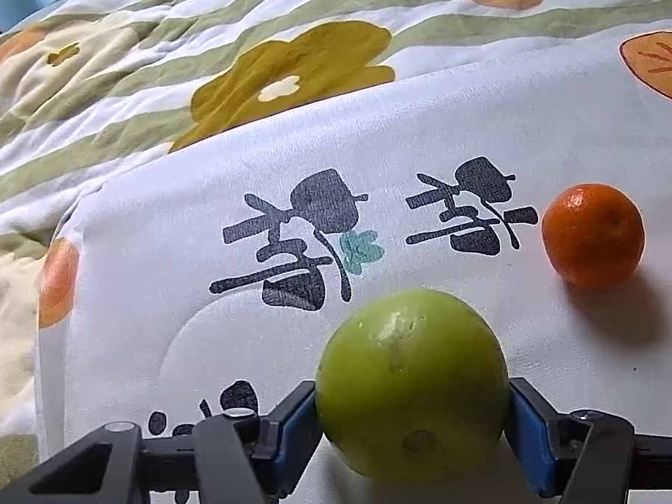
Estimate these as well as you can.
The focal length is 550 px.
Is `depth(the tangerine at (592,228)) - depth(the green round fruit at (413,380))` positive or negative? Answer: positive
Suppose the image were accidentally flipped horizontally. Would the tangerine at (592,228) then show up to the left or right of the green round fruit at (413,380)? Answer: left
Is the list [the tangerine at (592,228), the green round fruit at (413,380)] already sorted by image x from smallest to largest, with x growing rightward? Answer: no
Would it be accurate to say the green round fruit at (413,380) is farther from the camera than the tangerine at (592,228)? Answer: no
